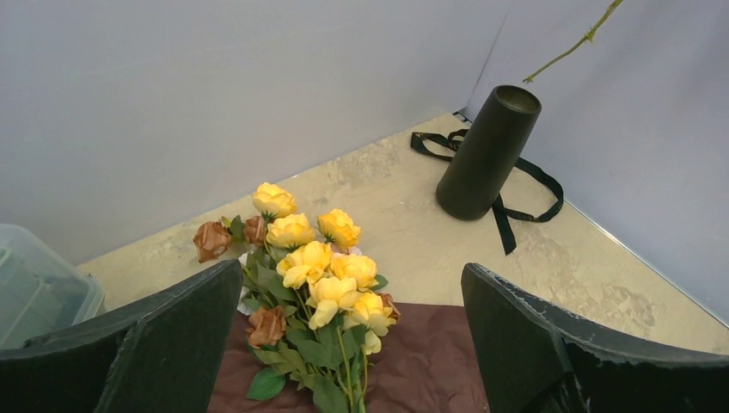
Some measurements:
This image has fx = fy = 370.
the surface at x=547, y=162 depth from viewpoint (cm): 78.3
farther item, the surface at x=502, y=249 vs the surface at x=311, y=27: surface at x=502, y=249
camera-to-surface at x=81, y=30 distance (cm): 32.2
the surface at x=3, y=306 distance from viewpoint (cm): 25.3
